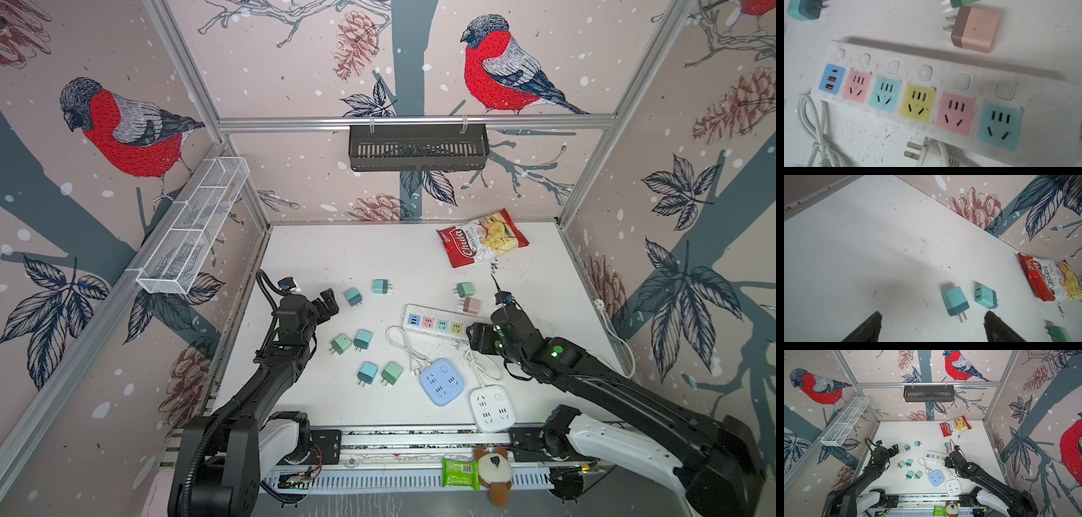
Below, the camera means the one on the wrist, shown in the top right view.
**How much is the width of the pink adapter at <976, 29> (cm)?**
~4.6 centimetres.

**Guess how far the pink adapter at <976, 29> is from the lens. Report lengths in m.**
~0.195 metres.

